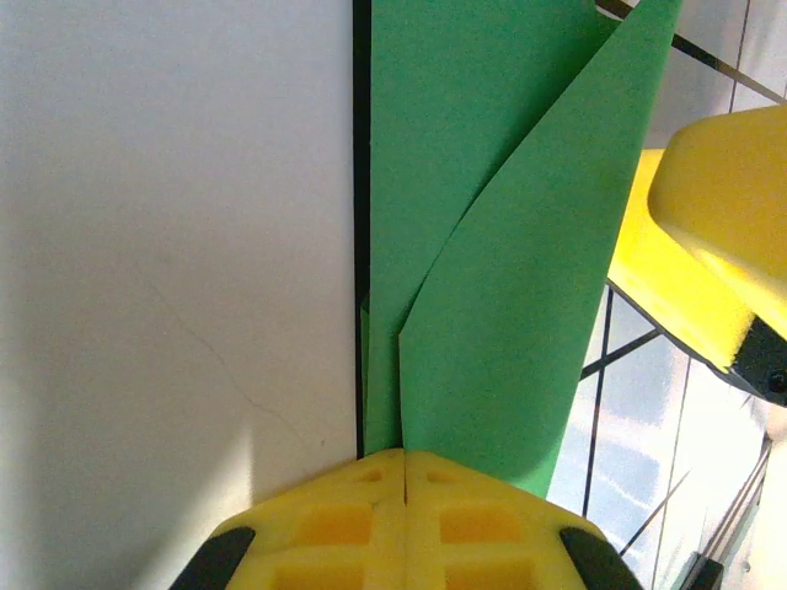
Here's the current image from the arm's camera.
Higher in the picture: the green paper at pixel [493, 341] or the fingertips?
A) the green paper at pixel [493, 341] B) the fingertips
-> A)
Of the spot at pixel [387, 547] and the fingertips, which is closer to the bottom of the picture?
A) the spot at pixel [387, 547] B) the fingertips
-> A)
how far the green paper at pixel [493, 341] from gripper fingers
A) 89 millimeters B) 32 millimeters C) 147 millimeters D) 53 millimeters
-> B)
